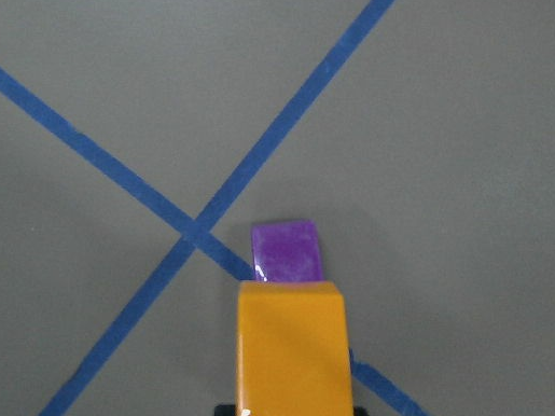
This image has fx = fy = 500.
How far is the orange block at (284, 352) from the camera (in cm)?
15.5
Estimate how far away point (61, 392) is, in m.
0.256
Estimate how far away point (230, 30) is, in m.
0.261
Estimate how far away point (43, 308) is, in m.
0.258
